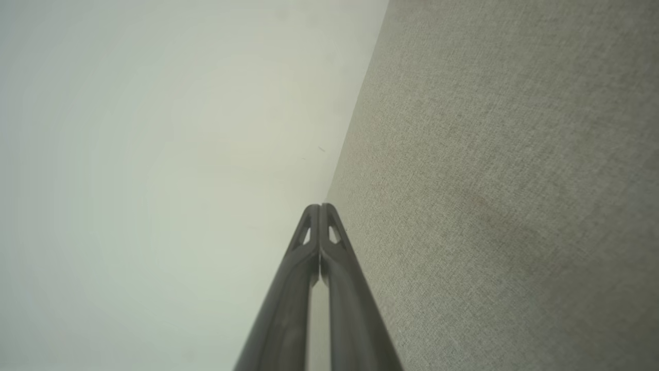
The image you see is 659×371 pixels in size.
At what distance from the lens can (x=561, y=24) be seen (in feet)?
0.422

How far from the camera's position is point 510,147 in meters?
0.147

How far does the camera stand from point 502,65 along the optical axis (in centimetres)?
16.1

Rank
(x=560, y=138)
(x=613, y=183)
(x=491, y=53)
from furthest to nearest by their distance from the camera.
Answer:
(x=491, y=53)
(x=560, y=138)
(x=613, y=183)

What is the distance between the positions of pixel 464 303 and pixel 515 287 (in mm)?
35

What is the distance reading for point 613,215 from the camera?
99 millimetres

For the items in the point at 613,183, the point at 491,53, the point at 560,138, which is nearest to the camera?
the point at 613,183

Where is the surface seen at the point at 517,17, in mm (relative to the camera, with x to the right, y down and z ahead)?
(120, -120, 156)

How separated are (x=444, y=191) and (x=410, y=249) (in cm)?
5.6

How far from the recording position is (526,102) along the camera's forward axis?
0.463 ft

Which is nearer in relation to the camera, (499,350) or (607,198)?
(607,198)

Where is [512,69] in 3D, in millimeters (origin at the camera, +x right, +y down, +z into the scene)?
(113, -84, 153)

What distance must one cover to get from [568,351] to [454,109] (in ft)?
0.537

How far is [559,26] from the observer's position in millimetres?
130

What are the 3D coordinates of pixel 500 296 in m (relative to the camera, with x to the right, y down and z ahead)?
(0.094, 0.051, 0.138)

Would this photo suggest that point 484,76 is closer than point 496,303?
No

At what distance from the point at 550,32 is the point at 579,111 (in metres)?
0.055

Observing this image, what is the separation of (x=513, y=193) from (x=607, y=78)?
0.211ft

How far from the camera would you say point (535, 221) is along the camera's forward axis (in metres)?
0.127

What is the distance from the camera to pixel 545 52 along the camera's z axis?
0.135 meters

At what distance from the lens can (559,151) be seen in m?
0.122

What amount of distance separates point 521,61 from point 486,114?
0.112 ft

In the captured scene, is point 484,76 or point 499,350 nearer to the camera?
point 499,350
